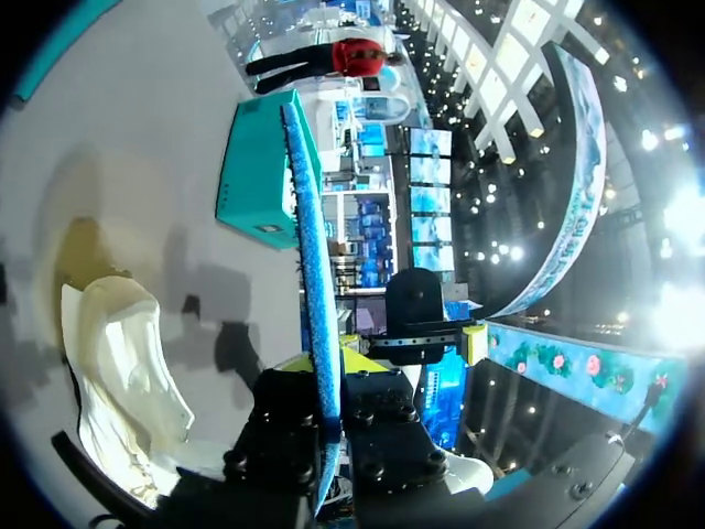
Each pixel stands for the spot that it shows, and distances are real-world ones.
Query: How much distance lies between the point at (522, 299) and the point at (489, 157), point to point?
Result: 13.0 ft
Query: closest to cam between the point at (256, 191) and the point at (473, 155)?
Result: the point at (256, 191)
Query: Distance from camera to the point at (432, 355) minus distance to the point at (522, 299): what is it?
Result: -11.9 ft
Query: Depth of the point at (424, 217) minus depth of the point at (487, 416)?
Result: 8.1 ft
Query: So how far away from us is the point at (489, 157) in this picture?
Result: 16.8 ft
